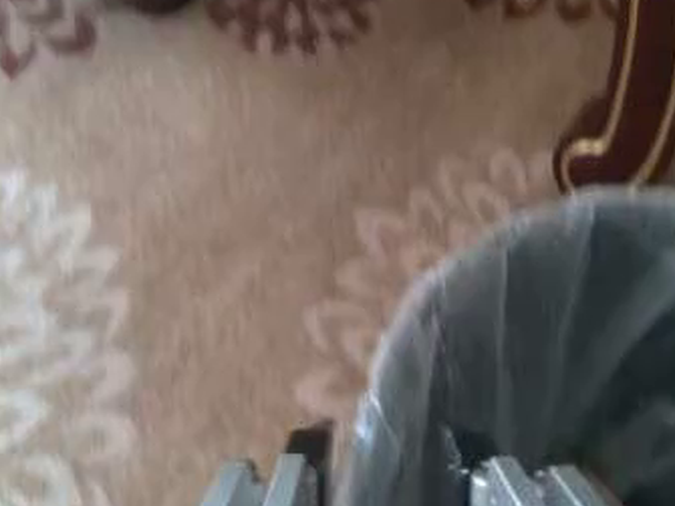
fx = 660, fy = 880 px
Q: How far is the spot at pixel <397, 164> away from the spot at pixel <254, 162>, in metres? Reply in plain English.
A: The distance is about 0.153m.
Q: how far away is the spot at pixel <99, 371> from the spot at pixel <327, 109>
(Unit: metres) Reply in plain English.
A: roughly 0.325m
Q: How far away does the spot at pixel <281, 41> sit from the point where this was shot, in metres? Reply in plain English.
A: It's roughly 0.802m from the lens.
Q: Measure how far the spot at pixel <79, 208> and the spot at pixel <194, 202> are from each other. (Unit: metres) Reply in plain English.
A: Just about 0.116m.
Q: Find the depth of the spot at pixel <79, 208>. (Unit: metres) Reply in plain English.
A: Its depth is about 0.667m.
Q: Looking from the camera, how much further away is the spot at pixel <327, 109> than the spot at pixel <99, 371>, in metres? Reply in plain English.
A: Around 0.165m deeper.
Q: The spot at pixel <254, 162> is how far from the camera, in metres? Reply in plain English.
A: The camera is 0.698m from the spot at pixel <254, 162>.
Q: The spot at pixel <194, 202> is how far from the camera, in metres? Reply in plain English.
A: Approximately 0.668m.
